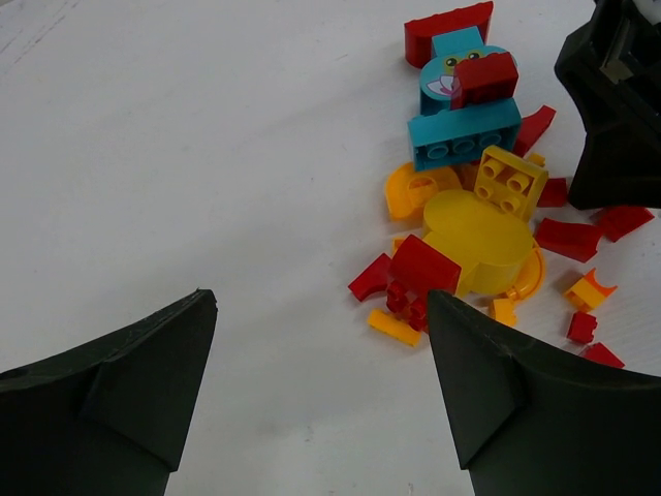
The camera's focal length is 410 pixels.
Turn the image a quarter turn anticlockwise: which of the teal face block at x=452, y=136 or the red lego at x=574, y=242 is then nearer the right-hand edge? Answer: The red lego
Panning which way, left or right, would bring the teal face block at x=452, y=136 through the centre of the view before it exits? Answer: Right
